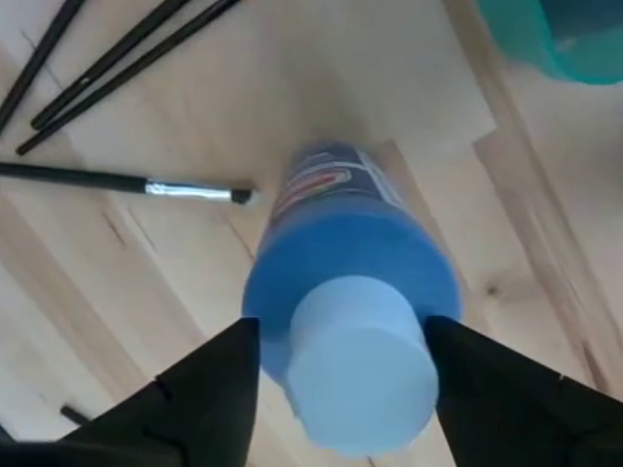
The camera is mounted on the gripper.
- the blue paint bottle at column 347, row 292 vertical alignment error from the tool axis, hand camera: 1.6 cm up
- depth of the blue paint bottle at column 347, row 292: 9.6 cm
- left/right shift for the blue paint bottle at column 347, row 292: 0.3 cm to the left
